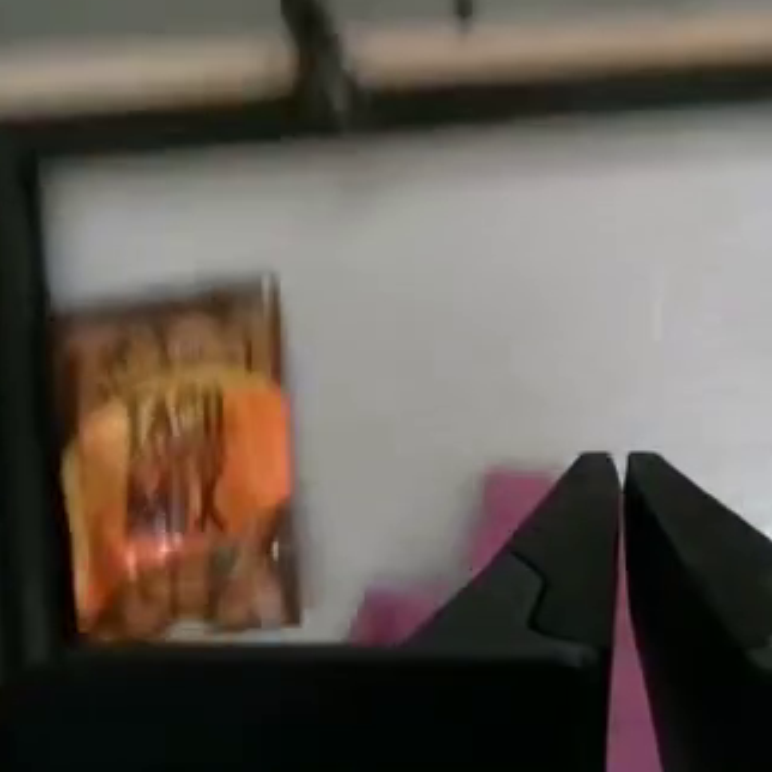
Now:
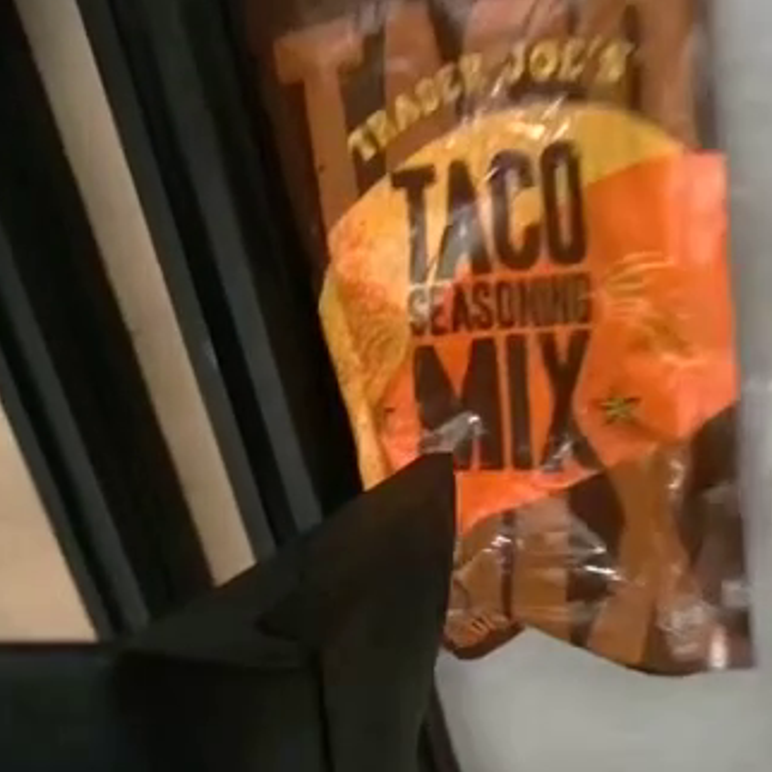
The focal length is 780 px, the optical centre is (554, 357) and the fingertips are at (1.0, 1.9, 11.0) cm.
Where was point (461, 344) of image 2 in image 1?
[154, 474]
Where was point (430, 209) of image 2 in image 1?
[142, 413]
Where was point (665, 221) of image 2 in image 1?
[262, 420]
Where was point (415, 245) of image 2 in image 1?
[132, 429]
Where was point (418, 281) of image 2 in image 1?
[132, 446]
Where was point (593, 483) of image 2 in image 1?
[226, 530]
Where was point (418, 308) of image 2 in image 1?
[132, 458]
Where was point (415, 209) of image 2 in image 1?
[133, 413]
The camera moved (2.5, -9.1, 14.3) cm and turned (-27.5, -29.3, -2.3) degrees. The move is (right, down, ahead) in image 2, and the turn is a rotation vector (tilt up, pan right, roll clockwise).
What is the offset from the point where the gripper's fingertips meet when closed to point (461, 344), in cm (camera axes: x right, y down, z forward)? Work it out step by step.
Same point in image 1: (154, 474)
Lens distortion: small
With the camera's turn undone = (154, 474) rotated by (27.5, 29.3, 2.3) degrees = (586, 81)
Disparity in y = 81 − 344 = -263 px
Pixels from centre = 81 − 357 = -276 px
Depth = (focal length × move down − pixels from centre × move ahead) ÷ disparity = (780 × (-9.1) − (-276) × 14.3) ÷ (-263) = (-7098 − (-3946.8)) ÷ (-263) = -3151.2 ÷ (-263) = 12.0 cm
Right of the camera = (x − centre x) × depth ÷ focal length = (461 − 554) × 12.0 ÷ 780 = -1.4 cm
Down from the camera = (y − centre y) × depth ÷ focal length = (344 − 357) × 12.0 ÷ 780 = -0.2 cm
From the fingertips = (right, down, depth) − fingertips = (-1.4, -0.2, 12.0) − (1.0, 1.9, 11.0) = (-2.4, -2.1, 1.0) cm
Between the fingers? no
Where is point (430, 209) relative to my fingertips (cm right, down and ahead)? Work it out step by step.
Same point in image 1: (142, 413)
Lens distortion: small
With the camera's turn undone = (142, 413) rotated by (27.5, 29.3, 2.3) degrees = (572, 20)
Disparity in y = 20 − 209 = -189 px
Pixels from centre = 20 − 357 = -337 px
Depth = (focal length × move down − pixels from centre × move ahead) ÷ disparity = (780 × (-9.1) − (-337) × 14.3) ÷ (-189) = (-7098 − (-4819.1)) ÷ (-189) = -2278.9 ÷ (-189) = 12.1 cm
Right of the camera = (x − centre x) × depth ÷ focal length = (430 − 554) × 12.1 ÷ 780 = -1.9 cm
Down from the camera = (y − centre y) × depth ÷ focal length = (209 − 357) × 12.1 ÷ 780 = -2.3 cm
From the fingertips = (right, down, depth) − fingertips = (-1.9, -2.3, 12.1) − (1.0, 1.9, 11.0) = (-2.9, -4.2, 1.1) cm
Between the fingers? no
